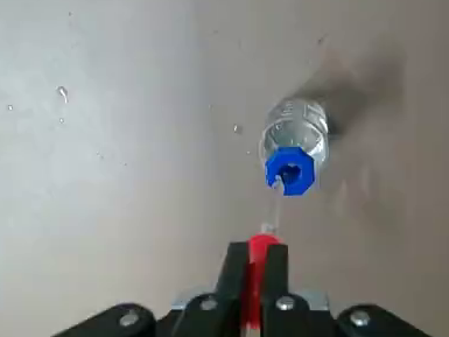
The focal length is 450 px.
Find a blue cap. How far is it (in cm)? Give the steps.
Position in the image: (289, 163)
Endpoints: (266, 171), (314, 171)
Span in the image = 314 − 266 = 48 px
Real span ≈ 3.3 cm
Depth = focal length × real span / span in the image = 450 × 3.3 / 48 = 30.9 cm
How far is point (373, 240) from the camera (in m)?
0.450
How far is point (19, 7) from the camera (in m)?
0.402
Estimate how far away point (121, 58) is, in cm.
41.0
